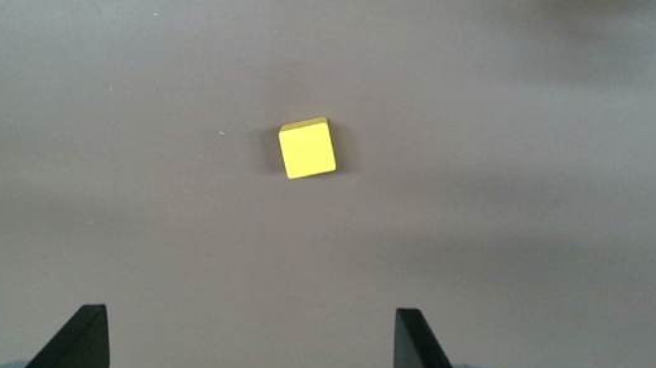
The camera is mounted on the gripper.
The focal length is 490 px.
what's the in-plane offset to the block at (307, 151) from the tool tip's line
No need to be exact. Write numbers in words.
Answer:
right by three centimetres; up by one centimetre
